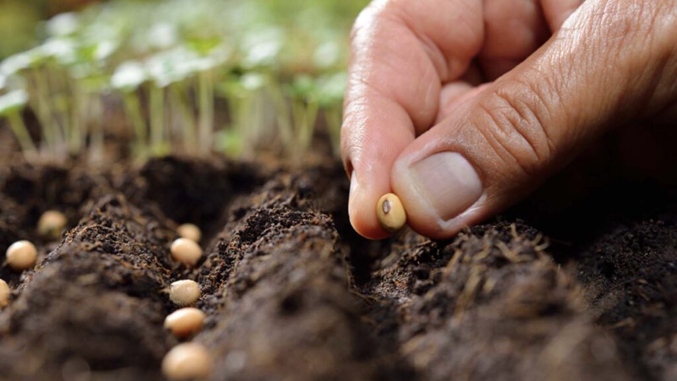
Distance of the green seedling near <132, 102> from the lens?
~0.294 meters
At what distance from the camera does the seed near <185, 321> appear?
~0.171 meters
